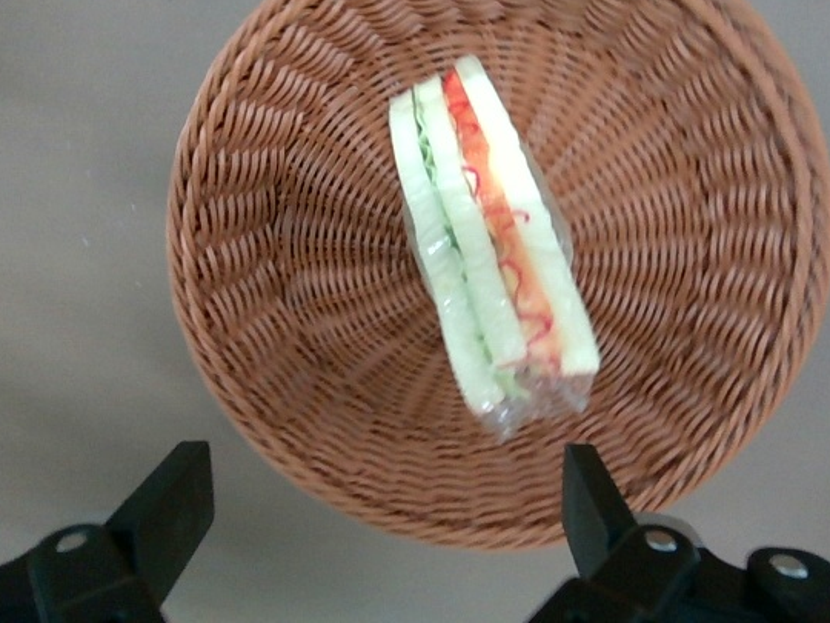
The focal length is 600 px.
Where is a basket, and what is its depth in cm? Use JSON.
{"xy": [663, 111], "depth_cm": 28.1}
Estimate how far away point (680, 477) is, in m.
0.282
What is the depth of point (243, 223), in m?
0.293
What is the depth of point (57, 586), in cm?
9.3
